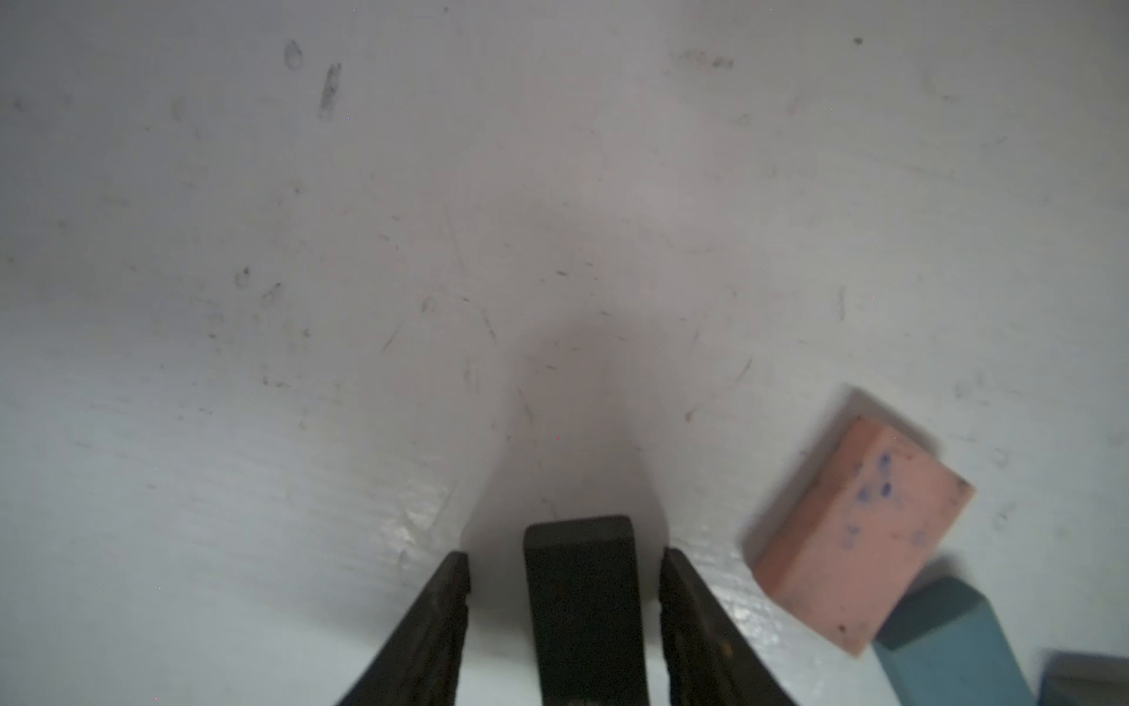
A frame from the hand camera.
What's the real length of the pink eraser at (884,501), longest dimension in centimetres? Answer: 4.2 cm
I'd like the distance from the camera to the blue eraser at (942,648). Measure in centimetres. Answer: 8.6 cm
